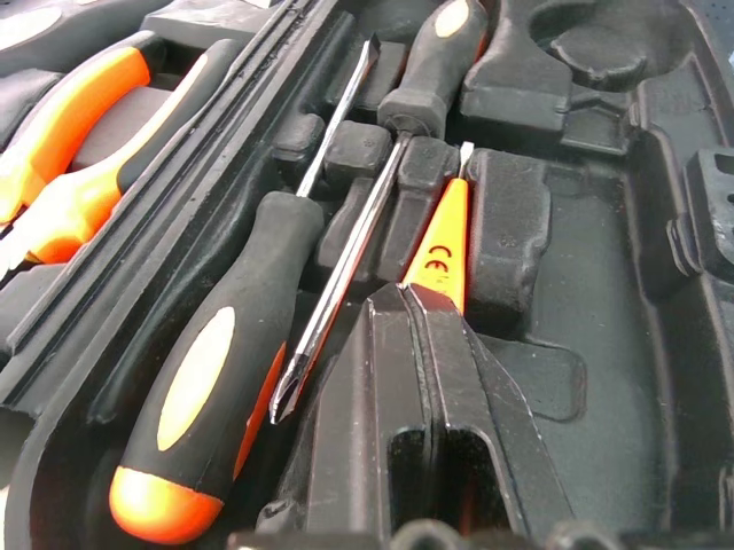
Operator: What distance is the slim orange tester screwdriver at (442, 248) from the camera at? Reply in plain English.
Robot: Somewhere near 11.3 cm.
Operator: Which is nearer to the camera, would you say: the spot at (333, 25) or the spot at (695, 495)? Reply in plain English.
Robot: The spot at (695, 495) is nearer.
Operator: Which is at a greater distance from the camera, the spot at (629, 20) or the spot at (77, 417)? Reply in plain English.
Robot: I'd go with the spot at (629, 20).
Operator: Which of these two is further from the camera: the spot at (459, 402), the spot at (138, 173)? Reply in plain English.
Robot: I think the spot at (138, 173).
